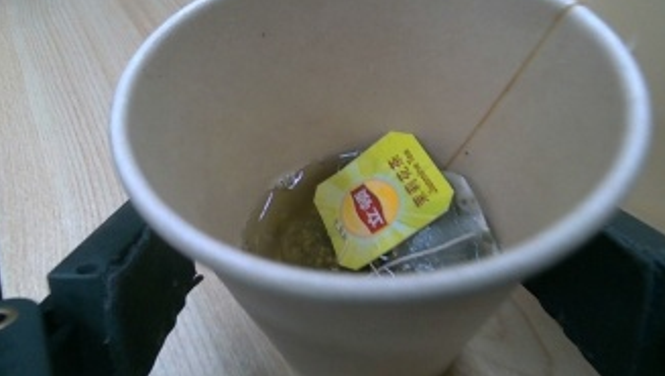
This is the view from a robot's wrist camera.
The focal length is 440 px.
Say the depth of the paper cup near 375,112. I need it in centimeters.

10.0

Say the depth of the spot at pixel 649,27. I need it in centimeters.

11.2

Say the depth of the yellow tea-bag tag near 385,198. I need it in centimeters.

9.8

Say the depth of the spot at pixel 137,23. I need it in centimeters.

23.9

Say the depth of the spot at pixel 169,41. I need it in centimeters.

7.1

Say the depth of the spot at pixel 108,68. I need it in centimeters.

21.2

